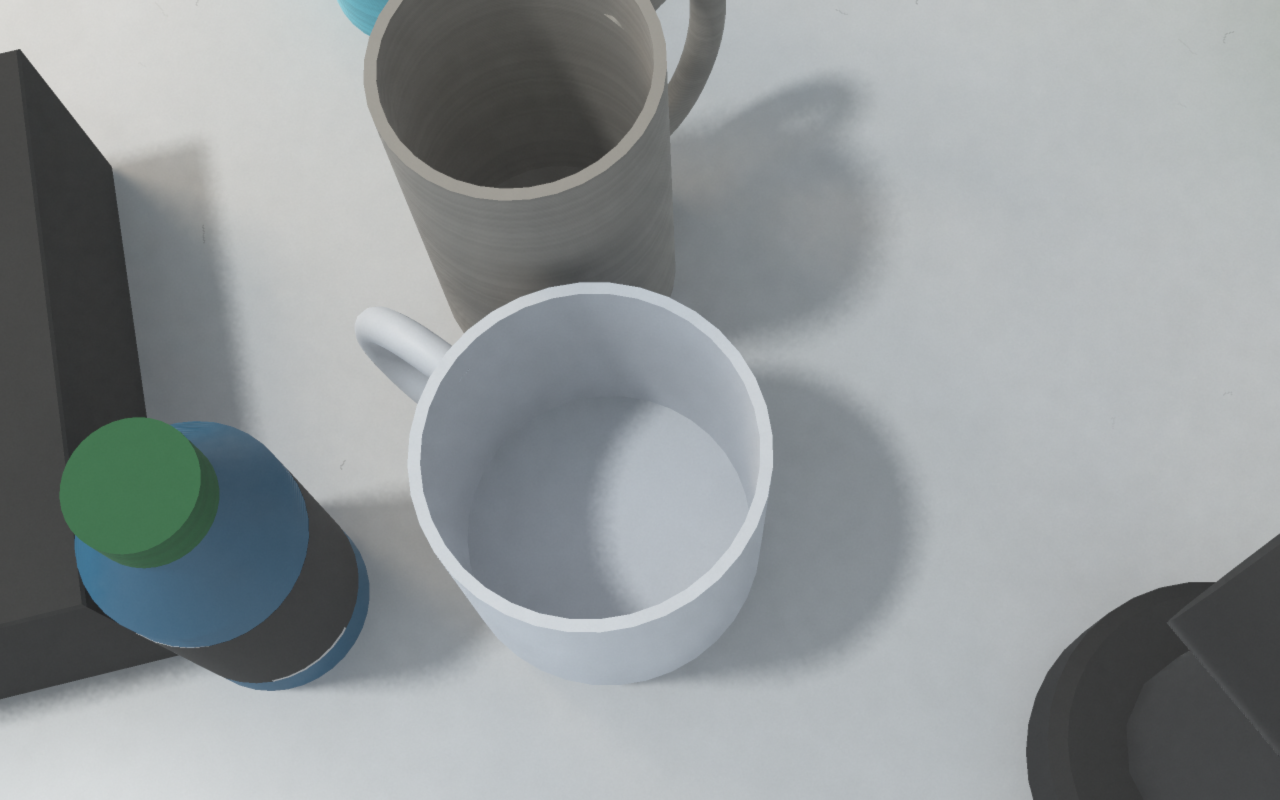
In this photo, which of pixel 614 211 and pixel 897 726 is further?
pixel 897 726

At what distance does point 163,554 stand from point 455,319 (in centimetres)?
15.2

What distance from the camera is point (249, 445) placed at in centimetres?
35.2

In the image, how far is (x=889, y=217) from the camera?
0.459 meters

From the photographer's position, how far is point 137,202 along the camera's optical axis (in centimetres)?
47.1

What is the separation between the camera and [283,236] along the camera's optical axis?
1.526ft

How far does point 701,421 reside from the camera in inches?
16.89

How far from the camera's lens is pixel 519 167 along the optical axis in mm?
461

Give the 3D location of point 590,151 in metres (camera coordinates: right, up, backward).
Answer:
(-0.015, 0.075, -0.452)

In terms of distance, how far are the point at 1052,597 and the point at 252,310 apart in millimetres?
250

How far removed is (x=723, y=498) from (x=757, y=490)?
7.8 centimetres

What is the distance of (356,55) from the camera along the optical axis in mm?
485

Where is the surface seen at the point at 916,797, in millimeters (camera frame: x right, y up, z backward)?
(74, -106, -403)

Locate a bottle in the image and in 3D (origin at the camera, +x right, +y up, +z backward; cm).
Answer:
(213, 551), at (-9.4, -3.3, -33.1)

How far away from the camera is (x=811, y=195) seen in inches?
18.21

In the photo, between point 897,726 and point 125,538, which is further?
point 897,726

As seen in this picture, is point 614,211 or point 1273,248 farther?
point 1273,248
